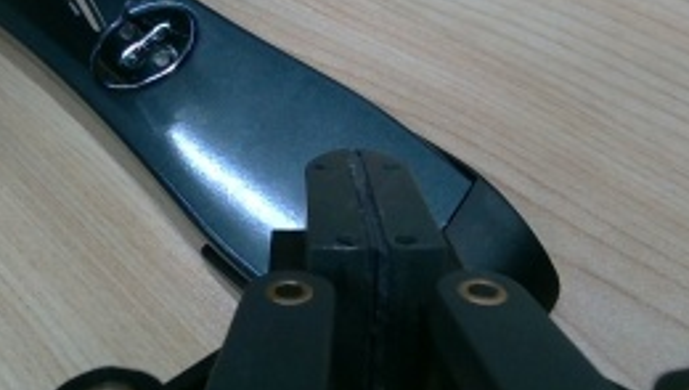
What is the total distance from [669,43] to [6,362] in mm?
175

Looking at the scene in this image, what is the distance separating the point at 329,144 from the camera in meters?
0.126

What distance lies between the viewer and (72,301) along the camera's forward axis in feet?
0.415

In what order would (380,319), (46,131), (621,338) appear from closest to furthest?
(380,319), (621,338), (46,131)

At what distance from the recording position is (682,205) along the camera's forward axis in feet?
0.430

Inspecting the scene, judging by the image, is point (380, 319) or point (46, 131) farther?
point (46, 131)

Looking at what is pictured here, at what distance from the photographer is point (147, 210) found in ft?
0.445

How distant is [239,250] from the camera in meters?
0.117

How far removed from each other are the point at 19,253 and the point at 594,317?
128 millimetres

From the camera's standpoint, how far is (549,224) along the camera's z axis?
0.428 ft

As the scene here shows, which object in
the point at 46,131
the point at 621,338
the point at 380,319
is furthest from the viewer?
the point at 46,131

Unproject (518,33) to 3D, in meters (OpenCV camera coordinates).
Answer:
(0.046, -0.043, 0.154)

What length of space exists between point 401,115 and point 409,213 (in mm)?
69

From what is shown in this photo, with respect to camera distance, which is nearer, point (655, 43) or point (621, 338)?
point (621, 338)

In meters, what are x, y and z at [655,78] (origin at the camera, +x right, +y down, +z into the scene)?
(0.077, -0.029, 0.146)

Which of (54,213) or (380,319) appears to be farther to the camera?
(54,213)

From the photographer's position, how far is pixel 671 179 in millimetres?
134

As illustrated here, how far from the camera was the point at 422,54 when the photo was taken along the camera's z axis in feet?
0.500

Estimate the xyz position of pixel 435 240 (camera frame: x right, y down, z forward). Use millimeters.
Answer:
(11, 5, 72)

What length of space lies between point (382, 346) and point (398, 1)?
11.5 cm

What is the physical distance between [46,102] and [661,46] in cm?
16.3

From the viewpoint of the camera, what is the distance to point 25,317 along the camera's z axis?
4.94 inches
